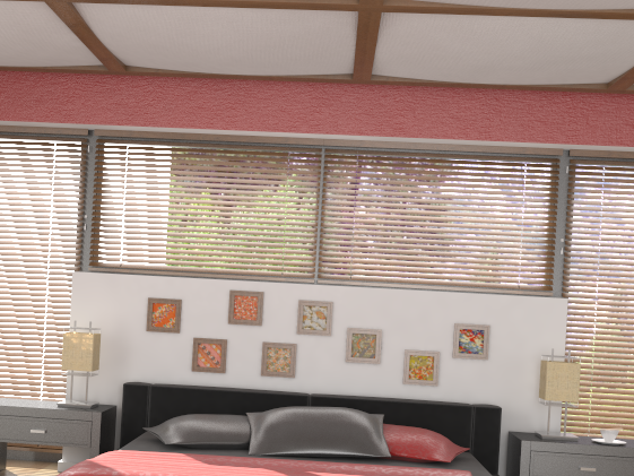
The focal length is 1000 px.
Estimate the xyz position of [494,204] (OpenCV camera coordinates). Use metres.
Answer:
(1.07, -0.20, 6.18)

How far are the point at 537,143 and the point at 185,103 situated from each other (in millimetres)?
2091

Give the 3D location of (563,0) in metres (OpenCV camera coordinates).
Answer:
(0.98, -0.94, 4.16)

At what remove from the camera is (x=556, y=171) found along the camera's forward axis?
20.3ft

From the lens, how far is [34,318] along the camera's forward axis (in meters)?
6.16

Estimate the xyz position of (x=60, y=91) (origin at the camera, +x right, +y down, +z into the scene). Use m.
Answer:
(-1.56, -0.89, 6.09)

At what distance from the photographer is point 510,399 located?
5818 mm

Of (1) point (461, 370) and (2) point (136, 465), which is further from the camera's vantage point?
(1) point (461, 370)

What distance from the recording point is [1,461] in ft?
18.7

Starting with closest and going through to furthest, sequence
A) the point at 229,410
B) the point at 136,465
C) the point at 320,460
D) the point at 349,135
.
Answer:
the point at 136,465, the point at 320,460, the point at 229,410, the point at 349,135

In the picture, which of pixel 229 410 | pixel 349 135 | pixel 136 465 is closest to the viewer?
pixel 136 465

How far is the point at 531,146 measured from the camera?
20.2 feet

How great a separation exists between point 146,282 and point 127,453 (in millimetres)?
1550

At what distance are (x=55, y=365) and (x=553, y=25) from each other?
3.56m

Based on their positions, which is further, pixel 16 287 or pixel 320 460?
pixel 16 287

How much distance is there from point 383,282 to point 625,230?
4.80 ft

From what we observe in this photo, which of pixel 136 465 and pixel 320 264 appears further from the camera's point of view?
pixel 320 264

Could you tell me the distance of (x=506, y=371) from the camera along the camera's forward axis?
19.1ft

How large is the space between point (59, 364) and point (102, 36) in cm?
216

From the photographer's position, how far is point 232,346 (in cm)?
586

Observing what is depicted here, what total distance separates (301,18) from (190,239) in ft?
6.59

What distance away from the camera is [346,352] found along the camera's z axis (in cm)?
584

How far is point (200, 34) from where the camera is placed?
4.82 metres
